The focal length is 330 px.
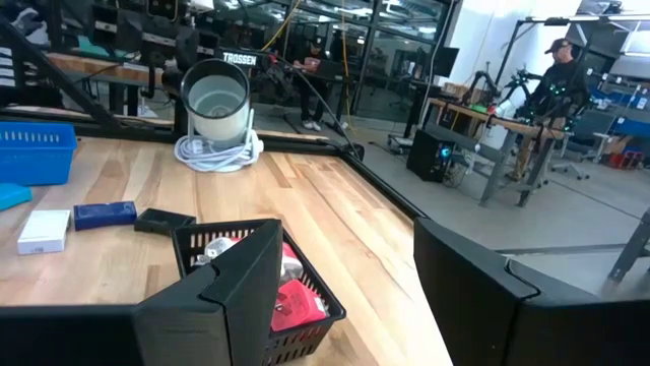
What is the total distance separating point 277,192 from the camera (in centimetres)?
57.4

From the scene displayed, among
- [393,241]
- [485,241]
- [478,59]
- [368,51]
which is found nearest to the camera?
[393,241]

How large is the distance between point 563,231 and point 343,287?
3181 millimetres

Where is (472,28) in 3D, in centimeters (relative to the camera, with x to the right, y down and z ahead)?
(166.5, -172.2, 366.5)

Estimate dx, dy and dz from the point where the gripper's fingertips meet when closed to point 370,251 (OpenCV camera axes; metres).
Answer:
(0.053, 0.076, 0.348)

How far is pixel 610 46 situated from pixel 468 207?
3.318m

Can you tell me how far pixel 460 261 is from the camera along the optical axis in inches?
2.95

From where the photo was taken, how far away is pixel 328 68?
12.844 feet

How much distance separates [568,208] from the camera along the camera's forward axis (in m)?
3.389

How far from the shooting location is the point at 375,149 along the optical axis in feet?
13.419

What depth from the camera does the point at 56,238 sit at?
12.95 inches

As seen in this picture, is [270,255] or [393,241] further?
[393,241]

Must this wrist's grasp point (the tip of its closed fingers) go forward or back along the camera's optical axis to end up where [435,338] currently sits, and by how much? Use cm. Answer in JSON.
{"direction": "forward", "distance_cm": 22.1}

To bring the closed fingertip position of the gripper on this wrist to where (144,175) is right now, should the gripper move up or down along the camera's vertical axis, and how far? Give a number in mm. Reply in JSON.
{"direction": "up", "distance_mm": 31}

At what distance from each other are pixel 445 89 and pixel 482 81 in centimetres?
37.5

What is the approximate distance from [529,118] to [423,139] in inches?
38.01

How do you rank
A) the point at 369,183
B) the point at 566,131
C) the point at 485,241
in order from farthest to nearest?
the point at 566,131, the point at 485,241, the point at 369,183

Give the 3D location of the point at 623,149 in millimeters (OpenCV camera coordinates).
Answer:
(4037, -445, 4407)

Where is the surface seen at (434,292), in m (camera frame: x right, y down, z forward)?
(0.030, 0.030, 0.089)

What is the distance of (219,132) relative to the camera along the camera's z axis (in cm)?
58.0

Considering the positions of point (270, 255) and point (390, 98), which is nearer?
point (270, 255)

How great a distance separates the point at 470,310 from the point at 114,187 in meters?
0.529

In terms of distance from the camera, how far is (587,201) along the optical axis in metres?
3.743

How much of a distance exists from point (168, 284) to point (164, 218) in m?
0.105

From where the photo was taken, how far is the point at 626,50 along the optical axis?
415.2cm

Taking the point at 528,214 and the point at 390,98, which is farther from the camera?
the point at 390,98

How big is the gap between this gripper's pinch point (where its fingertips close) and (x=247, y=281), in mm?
46
